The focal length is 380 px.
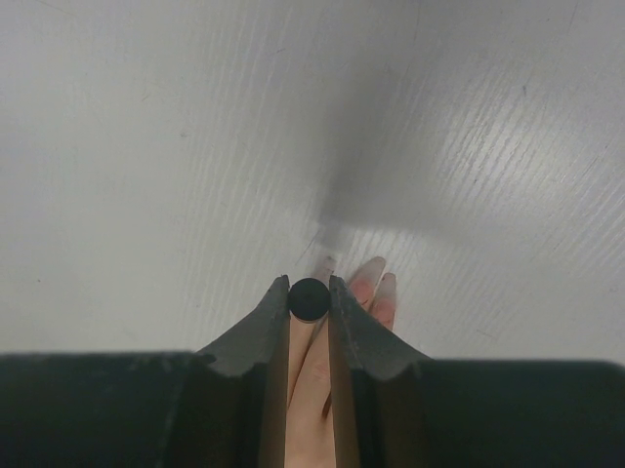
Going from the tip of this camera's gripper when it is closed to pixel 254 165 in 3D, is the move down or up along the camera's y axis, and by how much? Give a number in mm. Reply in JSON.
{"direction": "up", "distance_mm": 51}

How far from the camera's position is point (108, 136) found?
18.4 centimetres

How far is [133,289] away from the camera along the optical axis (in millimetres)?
224

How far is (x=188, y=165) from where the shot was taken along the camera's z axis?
0.592ft

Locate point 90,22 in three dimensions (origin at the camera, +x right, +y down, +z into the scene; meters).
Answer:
(-0.096, -0.093, 0.162)

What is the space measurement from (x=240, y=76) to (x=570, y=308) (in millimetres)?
176

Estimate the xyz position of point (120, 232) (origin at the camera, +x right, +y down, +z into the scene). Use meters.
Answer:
(-0.106, -0.004, 0.208)

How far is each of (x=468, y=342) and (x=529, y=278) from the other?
0.146 ft

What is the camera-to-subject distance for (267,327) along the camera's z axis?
0.303 ft

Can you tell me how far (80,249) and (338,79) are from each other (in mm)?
176

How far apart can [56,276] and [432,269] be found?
223 millimetres

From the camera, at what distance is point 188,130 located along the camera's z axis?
0.173 m

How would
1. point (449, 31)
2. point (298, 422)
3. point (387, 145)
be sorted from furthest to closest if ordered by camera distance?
point (298, 422), point (387, 145), point (449, 31)

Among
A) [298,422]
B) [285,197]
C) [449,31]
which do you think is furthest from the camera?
[298,422]

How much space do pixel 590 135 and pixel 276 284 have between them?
12.6 cm

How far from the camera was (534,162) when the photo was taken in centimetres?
14.6

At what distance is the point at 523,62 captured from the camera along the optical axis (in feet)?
0.437

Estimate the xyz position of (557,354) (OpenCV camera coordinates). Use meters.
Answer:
(0.116, 0.055, 0.180)

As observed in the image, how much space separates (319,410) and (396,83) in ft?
0.523

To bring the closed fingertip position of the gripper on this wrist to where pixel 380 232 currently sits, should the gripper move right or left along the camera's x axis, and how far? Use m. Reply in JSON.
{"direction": "right", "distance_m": 0.032}

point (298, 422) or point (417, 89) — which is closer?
point (417, 89)

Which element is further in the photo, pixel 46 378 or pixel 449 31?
pixel 449 31

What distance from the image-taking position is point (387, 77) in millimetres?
145

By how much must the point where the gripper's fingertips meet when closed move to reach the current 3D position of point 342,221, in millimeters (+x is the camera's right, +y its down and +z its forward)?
(15, -25, 26)

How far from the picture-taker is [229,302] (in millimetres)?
212

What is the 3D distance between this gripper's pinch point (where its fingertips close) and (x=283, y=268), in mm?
47
